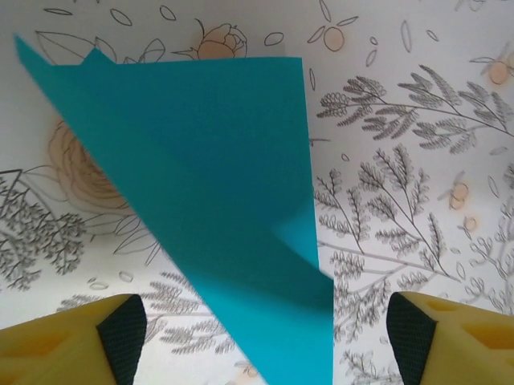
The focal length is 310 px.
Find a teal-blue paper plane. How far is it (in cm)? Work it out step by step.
Location: (201, 142)
Edges: (150, 229), (305, 109)
Span in the image = sqrt((305 - 150)^2 + (229 - 109)^2) = 196 px
True span ≈ 7.7 cm
Distance from the camera = focal length * true span / span in the image = 310 * 7.7 / 196 = 12.2 cm
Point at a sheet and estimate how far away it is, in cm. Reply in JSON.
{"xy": [409, 92], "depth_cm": 14.0}
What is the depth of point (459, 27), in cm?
14.1
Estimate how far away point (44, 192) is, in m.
0.109
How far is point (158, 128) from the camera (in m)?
0.113
